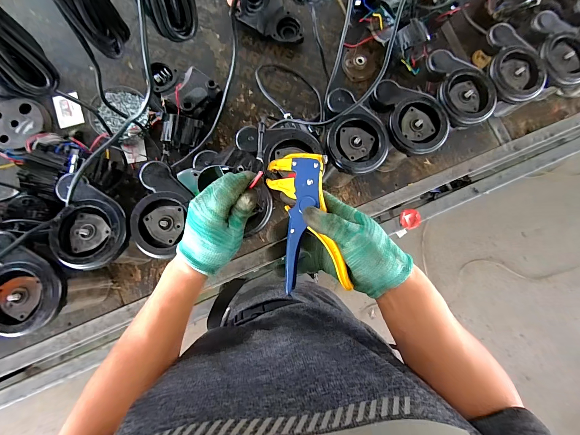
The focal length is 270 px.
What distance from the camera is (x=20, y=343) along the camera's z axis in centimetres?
57.5

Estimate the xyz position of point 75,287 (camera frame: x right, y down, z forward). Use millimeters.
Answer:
(-398, 131, 501)

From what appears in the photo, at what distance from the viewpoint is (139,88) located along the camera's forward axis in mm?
677

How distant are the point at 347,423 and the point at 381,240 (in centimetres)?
16.6

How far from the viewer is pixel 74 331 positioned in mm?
587

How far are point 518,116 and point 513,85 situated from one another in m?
0.235

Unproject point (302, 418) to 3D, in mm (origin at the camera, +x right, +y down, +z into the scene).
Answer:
(10, 164, 220)

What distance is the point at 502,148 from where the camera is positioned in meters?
0.707

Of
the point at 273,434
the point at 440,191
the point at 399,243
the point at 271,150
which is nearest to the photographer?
the point at 273,434

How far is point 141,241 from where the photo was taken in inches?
17.99

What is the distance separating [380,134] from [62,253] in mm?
581

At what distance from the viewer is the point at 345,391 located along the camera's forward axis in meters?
0.239

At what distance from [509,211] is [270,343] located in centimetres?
168.4

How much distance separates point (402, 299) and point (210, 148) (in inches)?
21.56

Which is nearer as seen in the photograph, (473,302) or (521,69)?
(521,69)

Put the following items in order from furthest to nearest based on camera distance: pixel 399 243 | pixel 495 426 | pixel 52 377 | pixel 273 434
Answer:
pixel 399 243, pixel 52 377, pixel 495 426, pixel 273 434

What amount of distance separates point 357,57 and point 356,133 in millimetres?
322

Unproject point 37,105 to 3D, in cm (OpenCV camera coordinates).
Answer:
(-59.3, -26.3, 63.4)

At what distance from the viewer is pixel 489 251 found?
4.871 feet

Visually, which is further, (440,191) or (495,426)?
(440,191)

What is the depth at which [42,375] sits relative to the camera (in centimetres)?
57.0

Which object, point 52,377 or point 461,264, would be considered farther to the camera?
point 461,264

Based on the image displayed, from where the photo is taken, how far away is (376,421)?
0.210 meters
